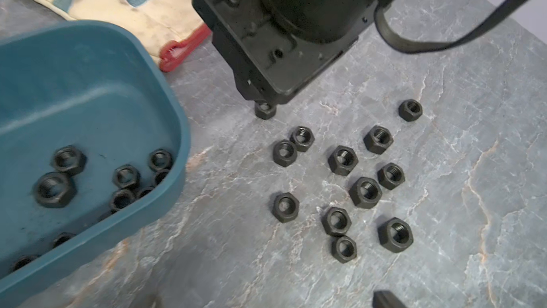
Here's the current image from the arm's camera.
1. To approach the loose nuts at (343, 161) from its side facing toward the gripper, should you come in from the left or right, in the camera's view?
left
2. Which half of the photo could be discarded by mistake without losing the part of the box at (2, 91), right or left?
right
